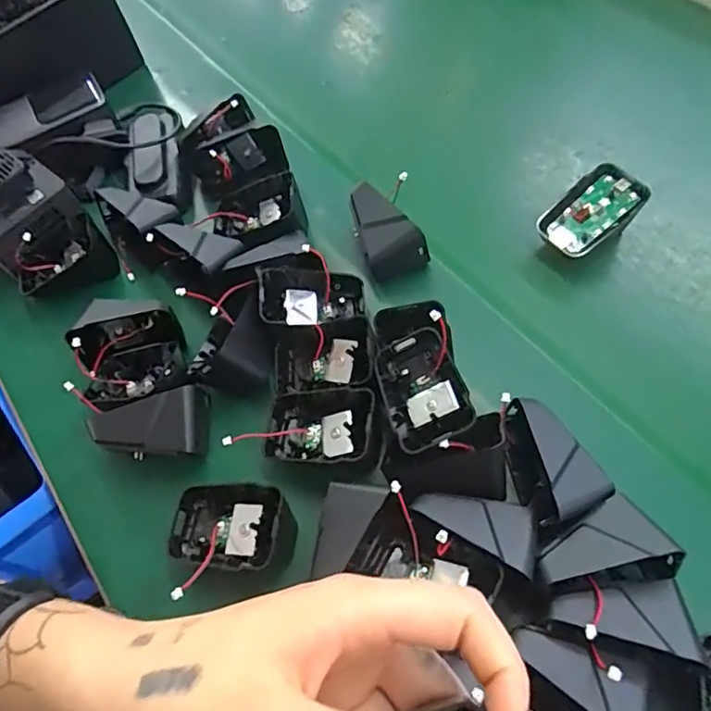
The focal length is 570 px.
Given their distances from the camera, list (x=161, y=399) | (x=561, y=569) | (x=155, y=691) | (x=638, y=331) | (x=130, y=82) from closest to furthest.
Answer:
1. (x=155, y=691)
2. (x=561, y=569)
3. (x=161, y=399)
4. (x=638, y=331)
5. (x=130, y=82)

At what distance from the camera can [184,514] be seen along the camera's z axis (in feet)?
1.072

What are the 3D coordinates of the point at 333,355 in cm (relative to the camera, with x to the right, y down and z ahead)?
(-1.4, 0.0, 36.6)

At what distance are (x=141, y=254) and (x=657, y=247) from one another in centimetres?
38.7

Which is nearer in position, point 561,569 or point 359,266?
point 561,569

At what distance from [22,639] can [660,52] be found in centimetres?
88.4

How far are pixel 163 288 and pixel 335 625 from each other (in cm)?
31.8

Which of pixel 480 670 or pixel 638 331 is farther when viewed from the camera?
pixel 638 331

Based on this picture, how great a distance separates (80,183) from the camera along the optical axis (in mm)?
493

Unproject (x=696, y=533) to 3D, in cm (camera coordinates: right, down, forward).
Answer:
(19.6, 10.2, 32.6)

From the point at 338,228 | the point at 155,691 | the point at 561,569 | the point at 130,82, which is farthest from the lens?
the point at 130,82

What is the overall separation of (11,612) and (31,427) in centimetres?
19.2

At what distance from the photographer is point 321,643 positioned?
0.573 feet

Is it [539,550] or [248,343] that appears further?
[248,343]

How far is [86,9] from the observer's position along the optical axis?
49.9 centimetres

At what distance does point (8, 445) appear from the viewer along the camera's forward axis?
531mm

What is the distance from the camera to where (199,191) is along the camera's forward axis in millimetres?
484

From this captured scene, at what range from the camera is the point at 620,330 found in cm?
37.8

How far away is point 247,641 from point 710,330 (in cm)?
34.7

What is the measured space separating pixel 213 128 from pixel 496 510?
0.361 meters

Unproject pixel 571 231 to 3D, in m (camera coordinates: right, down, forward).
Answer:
(0.153, -0.087, 0.402)

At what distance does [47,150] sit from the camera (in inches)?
17.68

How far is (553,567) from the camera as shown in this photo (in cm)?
27.0
